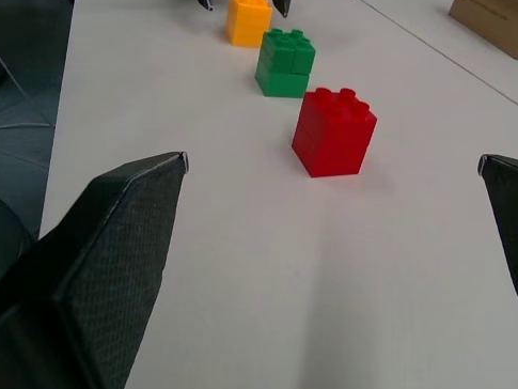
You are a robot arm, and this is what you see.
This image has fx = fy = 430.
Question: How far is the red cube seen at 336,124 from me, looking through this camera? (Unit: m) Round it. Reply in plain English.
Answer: The red cube seen at 336,124 sits 0.22 metres from the camera.

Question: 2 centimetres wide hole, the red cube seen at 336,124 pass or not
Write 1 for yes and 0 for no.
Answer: 0

